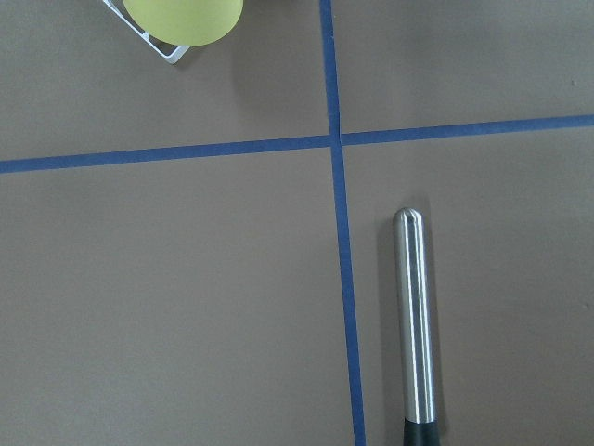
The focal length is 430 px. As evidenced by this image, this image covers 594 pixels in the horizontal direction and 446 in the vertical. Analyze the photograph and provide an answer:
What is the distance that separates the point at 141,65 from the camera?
34.8 cm

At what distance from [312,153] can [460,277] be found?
0.532 feet

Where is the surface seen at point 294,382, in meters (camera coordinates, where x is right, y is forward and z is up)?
(-0.002, 0.362, -0.131)

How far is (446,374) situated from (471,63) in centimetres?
26.2

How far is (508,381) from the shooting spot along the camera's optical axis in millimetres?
368

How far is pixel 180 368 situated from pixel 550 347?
1.031ft

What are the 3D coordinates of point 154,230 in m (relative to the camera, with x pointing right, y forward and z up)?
(-0.117, 0.353, -0.004)

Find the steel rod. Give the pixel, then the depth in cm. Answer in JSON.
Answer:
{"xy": [415, 317], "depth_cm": 35.3}

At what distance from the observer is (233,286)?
1.172 ft

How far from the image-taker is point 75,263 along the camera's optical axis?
0.352m

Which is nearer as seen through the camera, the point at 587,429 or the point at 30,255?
the point at 30,255

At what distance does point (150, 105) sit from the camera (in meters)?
0.349

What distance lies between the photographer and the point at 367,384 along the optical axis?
36.4 cm

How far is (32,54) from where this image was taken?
0.344m

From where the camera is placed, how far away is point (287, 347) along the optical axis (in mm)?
361

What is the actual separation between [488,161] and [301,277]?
18.4cm
